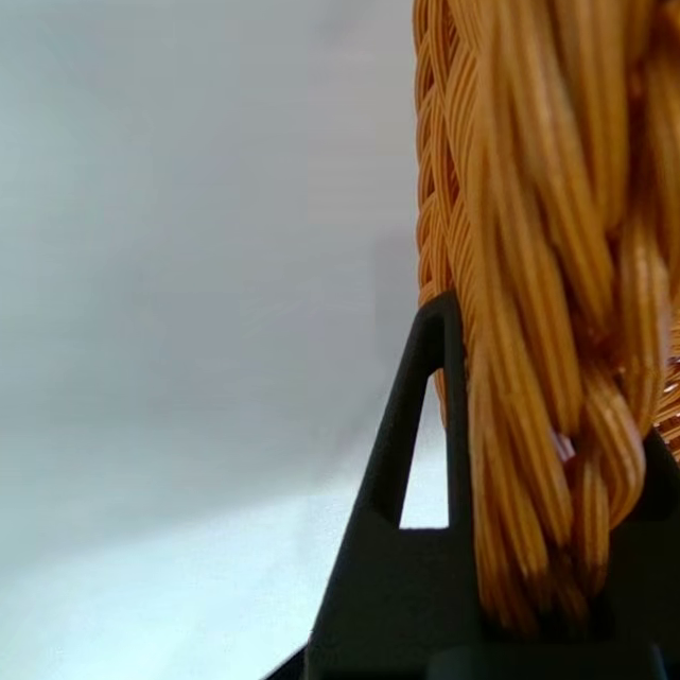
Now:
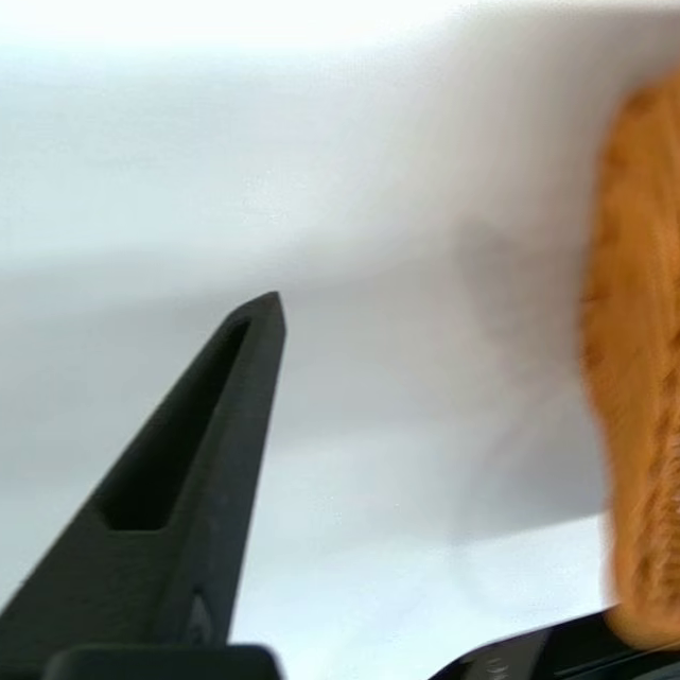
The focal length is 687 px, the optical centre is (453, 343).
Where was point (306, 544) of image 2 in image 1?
[133, 545]
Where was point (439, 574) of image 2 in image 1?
[287, 561]
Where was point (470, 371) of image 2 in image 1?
[319, 349]
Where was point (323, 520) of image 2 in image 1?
[153, 517]
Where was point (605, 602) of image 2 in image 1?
hidden
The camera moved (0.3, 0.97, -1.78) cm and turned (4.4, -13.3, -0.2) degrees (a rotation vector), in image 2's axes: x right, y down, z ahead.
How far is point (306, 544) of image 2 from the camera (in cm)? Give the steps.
Same point in image 1: (133, 545)
Lens distortion: small
Corrected for the turn = (133, 545) rotated by (-4.4, 13.3, 0.2) degrees = (305, 585)
Parallax in y = 585 - 544 = 41 px
Pixels from centre = 585 - 343 = 242 px
Depth = (focal length * move down - pixels from centre * move ahead) / parallax = (687 * 0.97 - 242 * (-1.78)) / 41 = (666.39 - (-430.76)) / 41 = 1097.15 / 41 = 26.8 cm
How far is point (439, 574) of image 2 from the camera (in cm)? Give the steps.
Same point in image 1: (287, 561)
Lens distortion: small
Corrected for the turn = (287, 561) rotated by (-4.4, 13.3, 0.2) degrees = (447, 613)
Parallax in y = 613 - 574 = 39 px
Pixels from centre = 613 - 343 = 270 px
Depth = (focal length * move down - pixels from centre * move ahead) / parallax = (687 * 0.97 - 270 * (-1.78)) / 39 = (666.39 - (-480.6)) / 39 = 1146.99 / 39 = 29.4 cm
